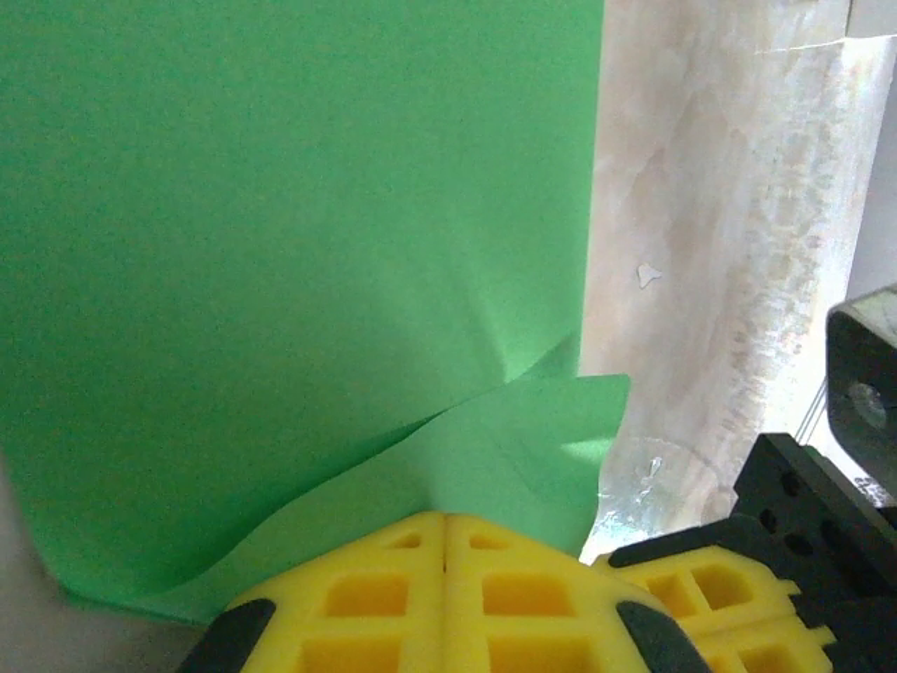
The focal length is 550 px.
Prompt: How far away is the thin bright green paper sheet seen at (x=295, y=223) from the hand's fingertips?
Response: 0.06 m

